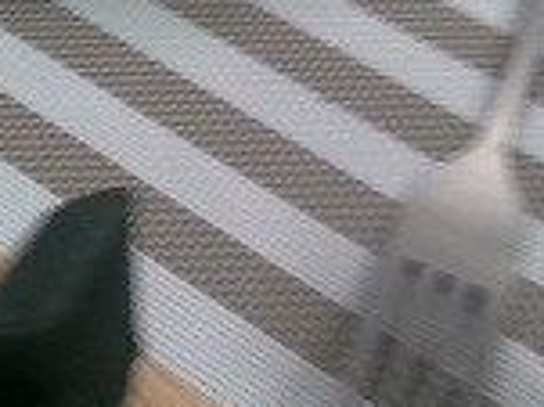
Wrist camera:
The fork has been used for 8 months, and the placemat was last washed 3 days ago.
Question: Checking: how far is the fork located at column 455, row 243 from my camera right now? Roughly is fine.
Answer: About 14 cm

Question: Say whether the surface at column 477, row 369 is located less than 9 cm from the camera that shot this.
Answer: No

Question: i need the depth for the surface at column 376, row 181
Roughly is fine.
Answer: About 15 cm

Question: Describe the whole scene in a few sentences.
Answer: A silver fork lies on a woven placemat with white and grey-brown diagonal stripes. A dark, blurry shape, probably part of a gripper, juts in at the lower left. Bits of a light wood-coloured surface show near the bottom and left edges.

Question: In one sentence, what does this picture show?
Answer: The picture shows a close-up, slightly blurry view of a metal fork on a striped placemat, with a dark object at the lower left.

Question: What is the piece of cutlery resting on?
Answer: The fork is resting on a striped woven placemat.

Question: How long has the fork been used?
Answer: The fork has been used for 8 months.

